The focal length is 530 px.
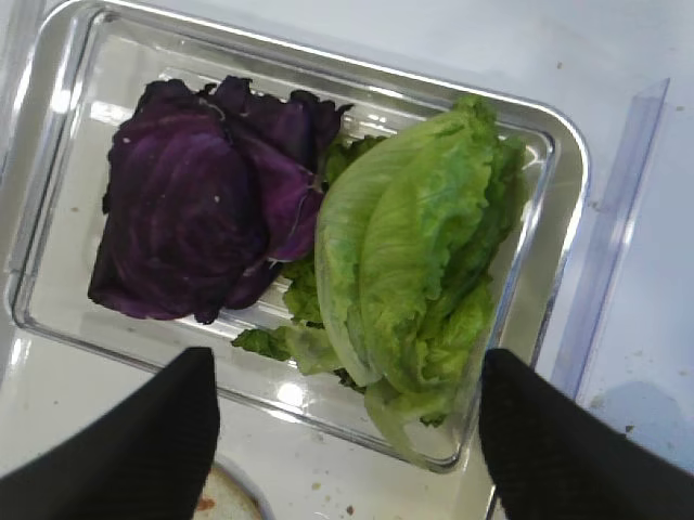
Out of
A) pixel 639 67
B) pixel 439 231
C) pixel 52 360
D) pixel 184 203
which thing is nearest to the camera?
pixel 439 231

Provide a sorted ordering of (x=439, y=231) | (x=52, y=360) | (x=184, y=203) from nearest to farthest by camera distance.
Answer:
(x=439, y=231) → (x=184, y=203) → (x=52, y=360)

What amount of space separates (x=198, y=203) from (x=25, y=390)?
0.492 ft

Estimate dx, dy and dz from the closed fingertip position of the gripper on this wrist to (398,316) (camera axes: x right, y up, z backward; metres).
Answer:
(0.019, 0.005, -0.084)

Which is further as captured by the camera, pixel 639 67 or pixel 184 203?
pixel 639 67

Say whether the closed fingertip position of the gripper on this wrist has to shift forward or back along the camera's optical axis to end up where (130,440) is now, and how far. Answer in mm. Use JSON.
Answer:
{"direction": "back", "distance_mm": 40}

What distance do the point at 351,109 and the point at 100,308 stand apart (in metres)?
0.161

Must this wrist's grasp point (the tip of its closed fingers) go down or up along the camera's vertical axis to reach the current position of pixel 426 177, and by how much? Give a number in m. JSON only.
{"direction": "up", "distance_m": 0.056}

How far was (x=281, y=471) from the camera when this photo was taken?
26.0cm

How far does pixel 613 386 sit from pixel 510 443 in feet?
0.606

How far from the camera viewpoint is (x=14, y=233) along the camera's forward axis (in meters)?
0.273

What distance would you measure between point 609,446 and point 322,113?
0.186 meters

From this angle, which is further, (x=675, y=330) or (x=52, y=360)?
(x=52, y=360)

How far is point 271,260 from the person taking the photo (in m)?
0.234

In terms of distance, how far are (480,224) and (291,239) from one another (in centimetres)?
8.0

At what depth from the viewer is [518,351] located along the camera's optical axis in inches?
9.70

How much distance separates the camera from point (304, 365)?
0.779 ft

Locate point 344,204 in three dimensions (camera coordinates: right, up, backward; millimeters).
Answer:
(-2, 16, -212)

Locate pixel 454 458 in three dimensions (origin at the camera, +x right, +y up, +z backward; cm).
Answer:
(4.9, -10.1, -25.1)

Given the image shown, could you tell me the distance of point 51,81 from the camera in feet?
0.873

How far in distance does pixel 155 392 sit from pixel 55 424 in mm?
222

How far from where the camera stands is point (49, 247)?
27.3cm

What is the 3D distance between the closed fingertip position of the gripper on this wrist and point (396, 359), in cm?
9.7

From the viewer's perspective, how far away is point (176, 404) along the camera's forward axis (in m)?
0.092

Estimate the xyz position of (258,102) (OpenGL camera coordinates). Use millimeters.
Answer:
(-40, 63, -234)

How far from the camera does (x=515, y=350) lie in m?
0.247

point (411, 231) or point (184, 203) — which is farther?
point (184, 203)
